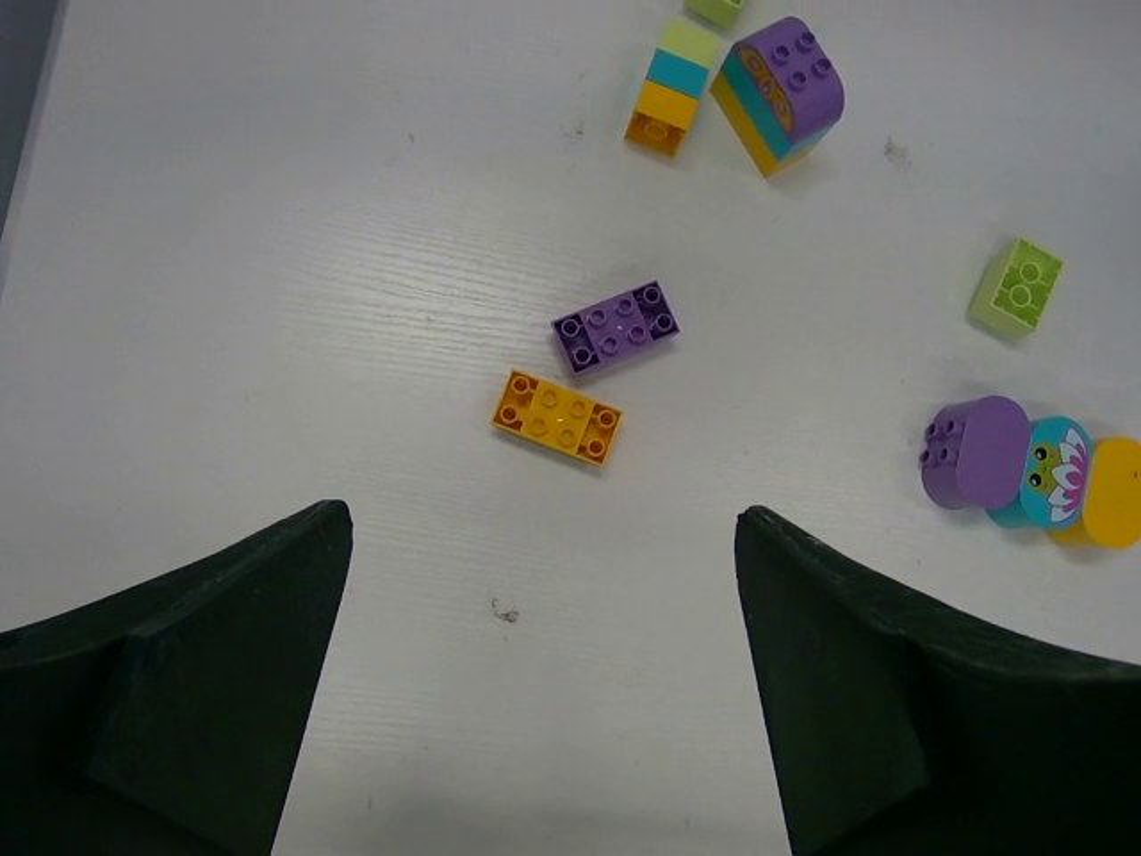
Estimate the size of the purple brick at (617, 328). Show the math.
Real size ≈ 6.3 cm
Edge pixels: (562, 351), (669, 307)
Size in pixels = √((669 - 562)² + (351 - 307)²) = 116 px
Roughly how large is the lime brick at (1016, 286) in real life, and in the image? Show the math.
Real size ≈ 5.5 cm
Edge pixels: (993, 334), (1037, 247)
Size in pixels = √((1037 - 993)² + (334 - 247)²) = 97 px
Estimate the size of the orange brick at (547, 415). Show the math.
Real size ≈ 6.3 cm
Edge pixels: (501, 397), (614, 441)
Size in pixels = √((614 - 501)² + (441 - 397)²) = 121 px
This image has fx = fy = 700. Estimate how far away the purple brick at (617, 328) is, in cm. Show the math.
Depth = focal length × real size / size in pixels = 700 × 6.3 / 116 = 38.0 cm
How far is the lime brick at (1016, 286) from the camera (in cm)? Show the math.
Depth = focal length × real size / size in pixels = 700 × 5.5 / 97 = 39.7 cm
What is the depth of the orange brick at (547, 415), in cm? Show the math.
Depth = focal length × real size / size in pixels = 700 × 6.3 / 121 = 36.4 cm
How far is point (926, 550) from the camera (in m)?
0.394
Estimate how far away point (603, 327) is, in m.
0.367
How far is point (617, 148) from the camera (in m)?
0.400
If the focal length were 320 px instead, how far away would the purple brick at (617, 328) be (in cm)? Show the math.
Depth = focal length × real size / size in pixels = 320 × 6.3 / 116 = 17.4 cm
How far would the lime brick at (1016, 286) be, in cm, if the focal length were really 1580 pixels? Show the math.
Depth = focal length × real size / size in pixels = 1580 × 5.5 / 97 = 89.6 cm
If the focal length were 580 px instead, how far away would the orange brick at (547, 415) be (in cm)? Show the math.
Depth = focal length × real size / size in pixels = 580 × 6.3 / 121 = 30.2 cm
